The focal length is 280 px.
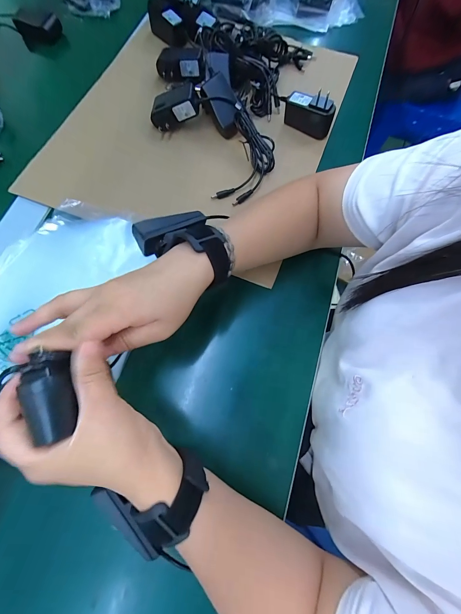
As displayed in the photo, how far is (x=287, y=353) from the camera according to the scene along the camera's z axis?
1.113 ft

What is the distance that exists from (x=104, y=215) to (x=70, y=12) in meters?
0.51

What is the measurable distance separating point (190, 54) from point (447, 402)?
1.890 feet

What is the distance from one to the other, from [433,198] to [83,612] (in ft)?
2.28

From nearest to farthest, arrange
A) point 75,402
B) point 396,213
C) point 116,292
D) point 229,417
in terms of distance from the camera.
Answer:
point 75,402 < point 116,292 < point 396,213 < point 229,417

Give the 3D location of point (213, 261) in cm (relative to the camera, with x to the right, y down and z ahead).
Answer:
(-1.5, -4.0, 24.8)

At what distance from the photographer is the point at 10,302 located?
335 millimetres

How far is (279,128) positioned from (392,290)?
0.36 metres

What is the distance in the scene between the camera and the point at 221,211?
399 mm

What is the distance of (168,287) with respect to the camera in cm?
21.6

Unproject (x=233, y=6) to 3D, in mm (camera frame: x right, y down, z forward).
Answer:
(6, -555, 517)

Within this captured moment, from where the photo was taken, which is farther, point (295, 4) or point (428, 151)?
point (295, 4)

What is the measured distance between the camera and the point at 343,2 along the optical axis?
55.0 centimetres

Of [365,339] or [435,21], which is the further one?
[435,21]

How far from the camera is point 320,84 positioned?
0.55 m

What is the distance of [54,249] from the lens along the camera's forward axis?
0.36 metres

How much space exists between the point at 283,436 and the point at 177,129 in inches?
17.97

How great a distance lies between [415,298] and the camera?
205 millimetres

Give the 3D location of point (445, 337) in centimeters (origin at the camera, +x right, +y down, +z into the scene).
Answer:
(14.2, 2.0, 18.6)

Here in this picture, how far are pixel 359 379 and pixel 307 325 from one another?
11.3 cm

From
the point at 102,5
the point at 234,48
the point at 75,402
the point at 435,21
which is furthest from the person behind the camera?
the point at 435,21

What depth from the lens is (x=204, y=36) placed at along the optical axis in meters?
0.42

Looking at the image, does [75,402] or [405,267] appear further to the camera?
[405,267]
